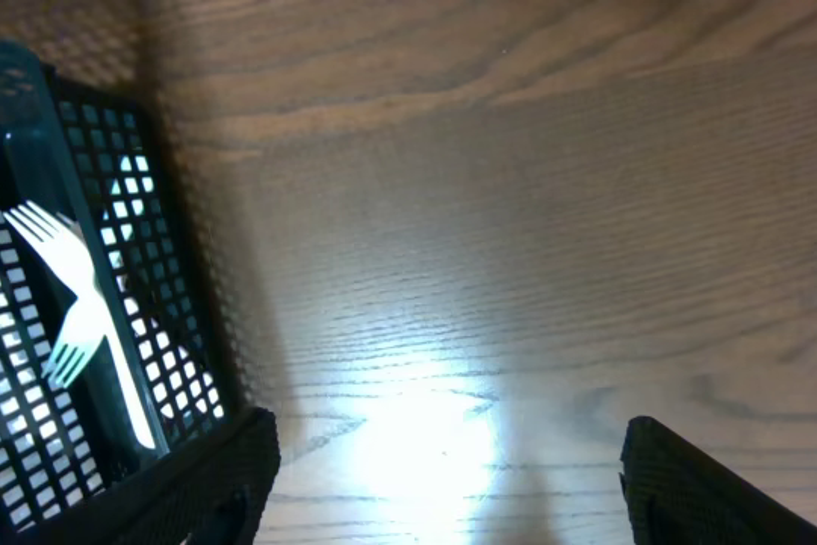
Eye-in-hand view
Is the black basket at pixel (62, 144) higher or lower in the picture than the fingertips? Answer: higher
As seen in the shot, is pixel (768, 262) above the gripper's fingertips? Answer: yes
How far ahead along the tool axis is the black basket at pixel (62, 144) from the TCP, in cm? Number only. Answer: 15.1
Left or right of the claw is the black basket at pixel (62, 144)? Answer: left
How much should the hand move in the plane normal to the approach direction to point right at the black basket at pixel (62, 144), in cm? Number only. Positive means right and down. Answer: [-17.5, -3.1]
